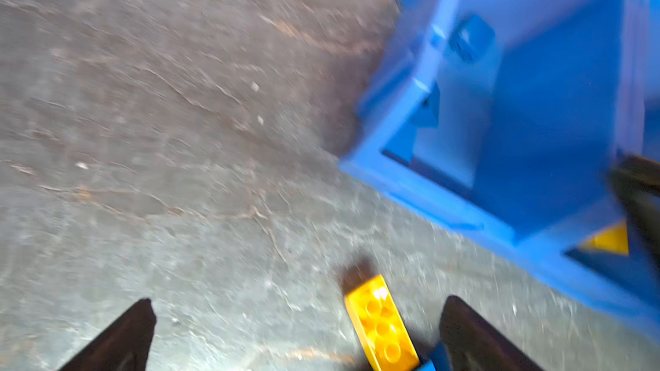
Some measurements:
Measured only along the gripper's pointing direction, how far away from the fingertips is the yellow lego near <371, 307>? Give it in inches. -> 3.4
